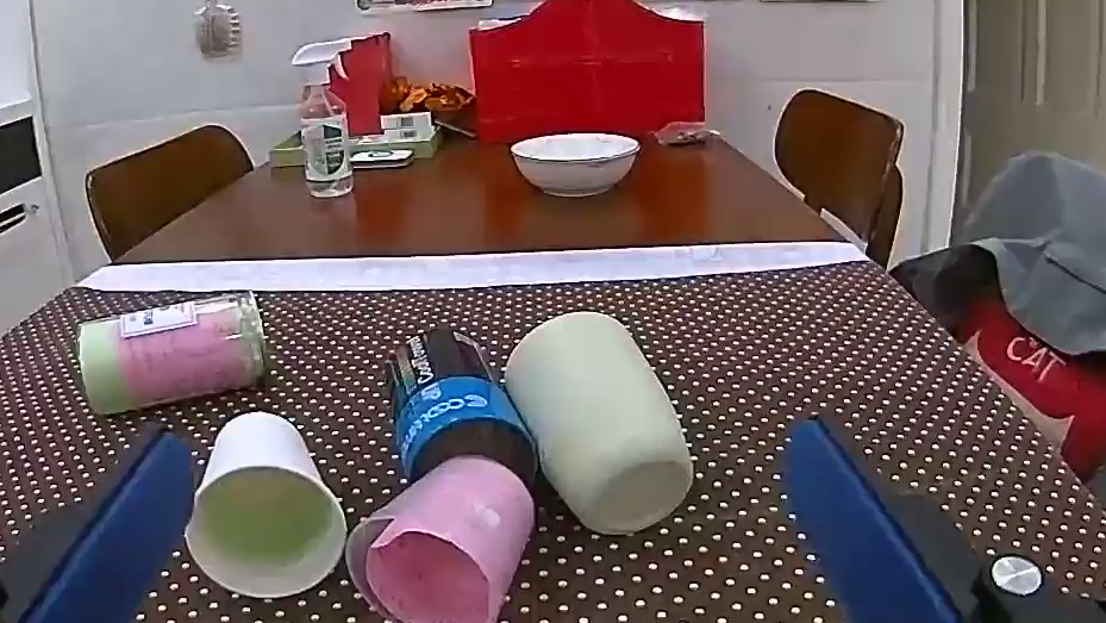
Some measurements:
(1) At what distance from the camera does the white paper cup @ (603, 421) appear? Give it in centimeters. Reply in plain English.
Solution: From where the picture was taken, the white paper cup @ (603, 421) is about 33.6 centimeters away.
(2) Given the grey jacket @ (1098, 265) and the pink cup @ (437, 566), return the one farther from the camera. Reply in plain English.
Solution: As for the grey jacket @ (1098, 265) and the pink cup @ (437, 566), the farther away is the grey jacket.
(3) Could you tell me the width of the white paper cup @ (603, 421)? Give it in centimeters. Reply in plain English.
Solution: The width across the white paper cup @ (603, 421) works out to 6.8 centimeters.
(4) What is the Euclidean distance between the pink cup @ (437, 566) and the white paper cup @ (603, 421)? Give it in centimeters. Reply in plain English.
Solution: A straight line from the pink cup @ (437, 566) to the white paper cup @ (603, 421) would be 10.3 centimeters long.
